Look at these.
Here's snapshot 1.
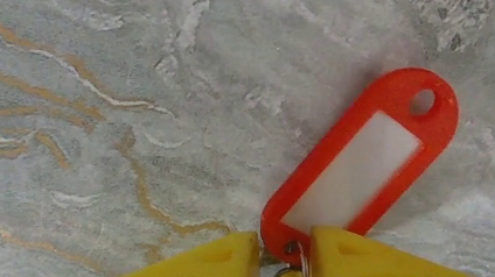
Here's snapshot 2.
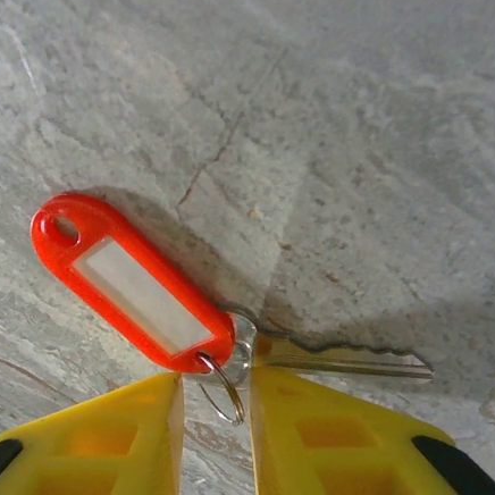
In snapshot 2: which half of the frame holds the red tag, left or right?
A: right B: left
B
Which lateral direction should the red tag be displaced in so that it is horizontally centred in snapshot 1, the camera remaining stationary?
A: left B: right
A
